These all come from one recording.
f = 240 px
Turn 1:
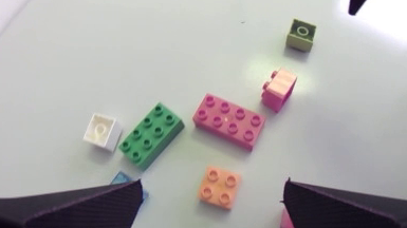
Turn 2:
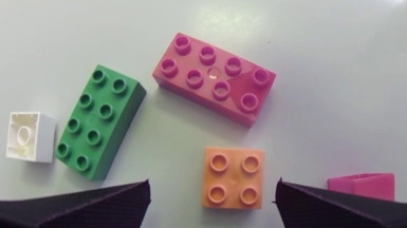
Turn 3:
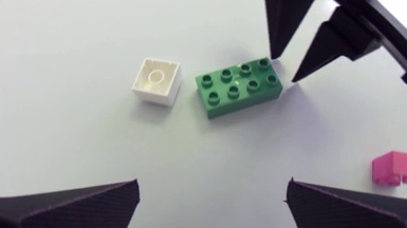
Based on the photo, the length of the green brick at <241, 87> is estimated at 0.062 m.
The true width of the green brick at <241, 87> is 0.035 m.
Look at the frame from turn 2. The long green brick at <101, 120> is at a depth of 0.125 m.
